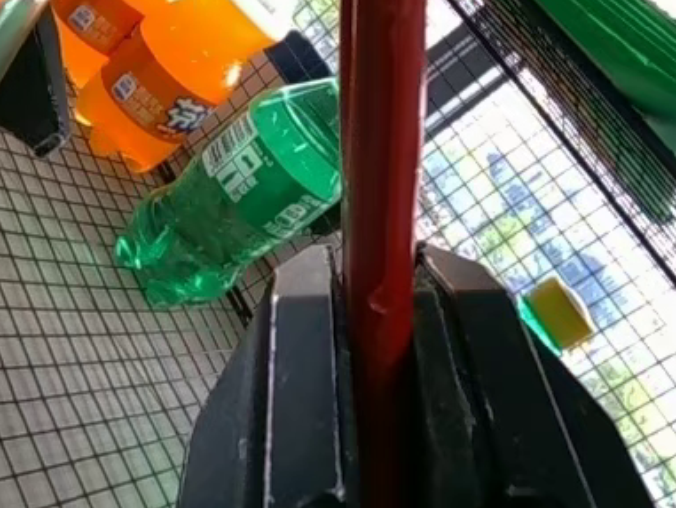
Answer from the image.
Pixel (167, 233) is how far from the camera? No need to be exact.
The range from the camera to pixel (167, 233) is 33 centimeters.
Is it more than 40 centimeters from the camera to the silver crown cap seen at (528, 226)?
I don't see the silver crown cap anywhere in the frame.
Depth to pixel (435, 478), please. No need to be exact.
Along the camera's viewing axis, pixel (435, 478) is 6 centimeters out.
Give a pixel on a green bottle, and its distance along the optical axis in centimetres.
(242, 194), 31 centimeters
